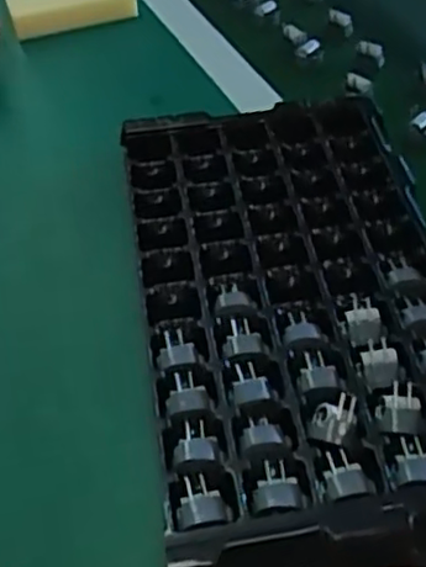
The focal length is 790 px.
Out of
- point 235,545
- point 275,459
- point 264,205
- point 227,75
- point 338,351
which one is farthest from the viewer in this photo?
point 227,75

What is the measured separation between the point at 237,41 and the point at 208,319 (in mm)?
392

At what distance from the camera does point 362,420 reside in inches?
17.10

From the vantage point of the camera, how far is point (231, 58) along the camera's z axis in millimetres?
770

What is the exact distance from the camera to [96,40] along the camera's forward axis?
2.561 feet

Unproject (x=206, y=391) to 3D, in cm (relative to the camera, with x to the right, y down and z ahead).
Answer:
(-0.3, 6.2, 45.6)

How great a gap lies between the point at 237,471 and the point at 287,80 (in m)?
0.431

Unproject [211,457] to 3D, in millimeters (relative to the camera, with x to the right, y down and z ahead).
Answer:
(0, 93, 425)

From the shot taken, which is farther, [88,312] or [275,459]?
[88,312]

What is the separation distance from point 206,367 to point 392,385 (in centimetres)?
10.7

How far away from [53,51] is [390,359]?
50.0 cm

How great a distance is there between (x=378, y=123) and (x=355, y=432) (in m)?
0.266

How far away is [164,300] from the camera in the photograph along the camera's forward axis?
51.1cm

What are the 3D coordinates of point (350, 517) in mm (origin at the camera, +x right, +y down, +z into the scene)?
(67, 115, 391)

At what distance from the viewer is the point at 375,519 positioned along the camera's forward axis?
387 mm

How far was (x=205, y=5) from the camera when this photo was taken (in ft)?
2.705

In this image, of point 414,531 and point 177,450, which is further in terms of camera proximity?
point 177,450

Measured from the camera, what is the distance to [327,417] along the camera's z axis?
433 mm

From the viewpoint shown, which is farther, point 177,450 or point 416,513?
point 177,450

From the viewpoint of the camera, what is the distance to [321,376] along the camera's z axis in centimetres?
45.7

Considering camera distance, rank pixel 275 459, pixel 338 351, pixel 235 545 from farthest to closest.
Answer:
pixel 338 351 → pixel 275 459 → pixel 235 545

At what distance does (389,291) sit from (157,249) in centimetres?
16.5

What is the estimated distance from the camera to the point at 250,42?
2.518 feet
